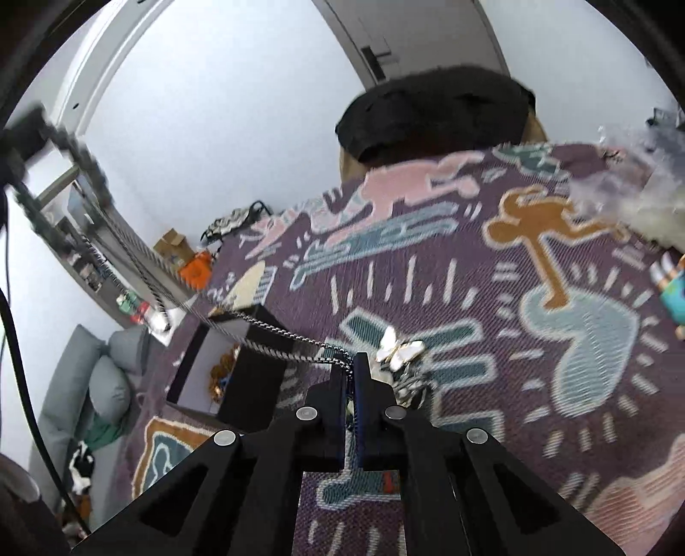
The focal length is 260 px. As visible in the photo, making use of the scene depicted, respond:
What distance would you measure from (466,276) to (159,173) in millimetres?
2437

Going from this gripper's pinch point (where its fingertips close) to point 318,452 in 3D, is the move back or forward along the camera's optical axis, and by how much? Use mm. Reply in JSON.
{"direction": "back", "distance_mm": 62}

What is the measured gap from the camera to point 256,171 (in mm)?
1655

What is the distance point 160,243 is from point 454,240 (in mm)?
2751

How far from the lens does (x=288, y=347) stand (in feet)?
0.85

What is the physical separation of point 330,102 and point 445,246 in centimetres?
149.8

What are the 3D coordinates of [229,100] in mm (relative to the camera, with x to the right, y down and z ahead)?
(-764, -1267, 1250)

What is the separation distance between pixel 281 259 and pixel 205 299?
177 mm

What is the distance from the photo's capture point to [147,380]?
1144mm

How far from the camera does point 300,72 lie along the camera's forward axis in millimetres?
1125

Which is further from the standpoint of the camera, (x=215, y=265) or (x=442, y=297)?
(x=215, y=265)

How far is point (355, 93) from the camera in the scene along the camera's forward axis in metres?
1.21

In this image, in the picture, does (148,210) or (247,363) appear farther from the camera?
(148,210)

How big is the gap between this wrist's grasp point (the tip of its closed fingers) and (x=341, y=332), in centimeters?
12.2

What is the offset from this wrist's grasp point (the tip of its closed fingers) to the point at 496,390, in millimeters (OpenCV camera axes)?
(101, 29, 21)

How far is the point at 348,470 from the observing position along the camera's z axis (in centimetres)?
15.7

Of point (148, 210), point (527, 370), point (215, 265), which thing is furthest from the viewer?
point (148, 210)

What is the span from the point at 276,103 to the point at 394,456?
5.866ft

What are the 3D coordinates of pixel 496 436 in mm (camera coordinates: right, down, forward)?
(95, 90, 129)

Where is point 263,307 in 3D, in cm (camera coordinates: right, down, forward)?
(-7.8, 1.2, 23.9)

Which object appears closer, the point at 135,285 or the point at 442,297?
the point at 442,297

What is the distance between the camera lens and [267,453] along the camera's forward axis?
5.9cm

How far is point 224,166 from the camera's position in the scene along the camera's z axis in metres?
1.62

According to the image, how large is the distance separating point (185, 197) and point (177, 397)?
220.9 cm

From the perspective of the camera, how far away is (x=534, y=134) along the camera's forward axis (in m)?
0.37

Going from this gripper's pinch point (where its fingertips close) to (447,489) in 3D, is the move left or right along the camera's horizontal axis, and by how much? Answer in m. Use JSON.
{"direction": "right", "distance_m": 0.022}

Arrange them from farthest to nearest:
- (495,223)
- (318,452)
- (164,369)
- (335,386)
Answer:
1. (164,369)
2. (495,223)
3. (335,386)
4. (318,452)
